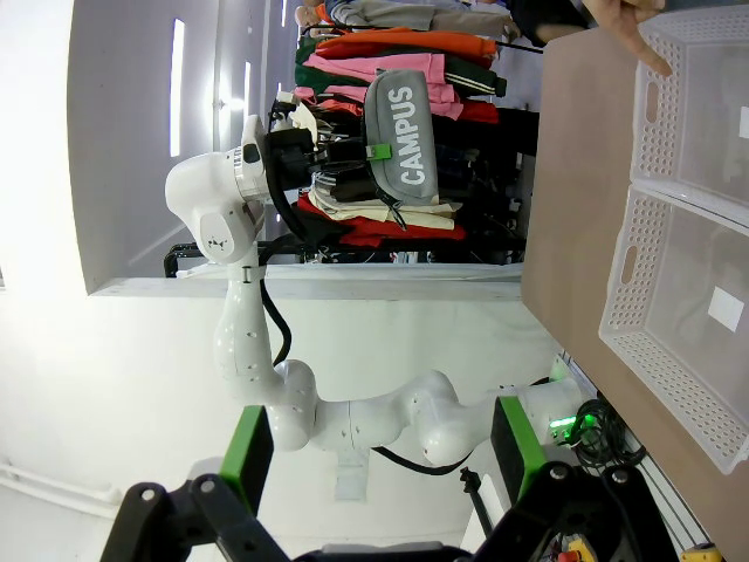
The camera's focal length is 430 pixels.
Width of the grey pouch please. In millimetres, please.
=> 97 mm
